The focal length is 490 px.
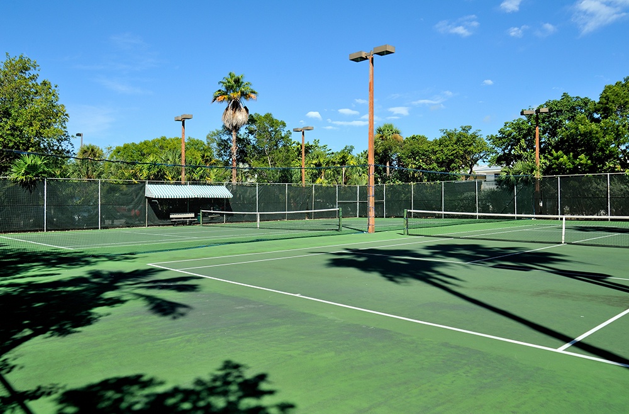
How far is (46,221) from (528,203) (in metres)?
26.4

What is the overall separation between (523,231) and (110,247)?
16398 millimetres

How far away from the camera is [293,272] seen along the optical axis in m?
9.90

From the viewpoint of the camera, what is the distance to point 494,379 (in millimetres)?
3996

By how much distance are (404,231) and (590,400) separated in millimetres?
16507

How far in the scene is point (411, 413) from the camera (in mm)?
3367

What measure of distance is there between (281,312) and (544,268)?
6.41 meters

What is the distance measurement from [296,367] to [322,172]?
45.5 metres

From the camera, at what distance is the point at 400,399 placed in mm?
3611

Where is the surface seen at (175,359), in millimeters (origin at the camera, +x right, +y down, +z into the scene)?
(-1295, 1418, 4531)

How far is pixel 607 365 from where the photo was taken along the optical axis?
4301 millimetres

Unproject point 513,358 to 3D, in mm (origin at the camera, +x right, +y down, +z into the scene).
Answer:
(1847, 1404, 4523)

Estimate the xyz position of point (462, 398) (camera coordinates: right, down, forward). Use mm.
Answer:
(1099, 1421, 3617)

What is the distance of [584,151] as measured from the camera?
33.4 m

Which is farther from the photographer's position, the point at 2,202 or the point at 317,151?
the point at 317,151

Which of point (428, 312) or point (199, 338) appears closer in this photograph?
point (199, 338)

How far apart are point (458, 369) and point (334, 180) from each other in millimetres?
48168

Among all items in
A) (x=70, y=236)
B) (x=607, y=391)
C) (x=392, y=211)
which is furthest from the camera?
(x=392, y=211)

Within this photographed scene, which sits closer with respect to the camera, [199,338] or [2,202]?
[199,338]

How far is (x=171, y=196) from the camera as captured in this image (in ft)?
91.8

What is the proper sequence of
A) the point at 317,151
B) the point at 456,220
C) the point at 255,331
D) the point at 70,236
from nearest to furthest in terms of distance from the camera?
the point at 255,331 < the point at 70,236 < the point at 456,220 < the point at 317,151

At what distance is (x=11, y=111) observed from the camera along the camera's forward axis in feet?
104

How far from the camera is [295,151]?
2554 inches
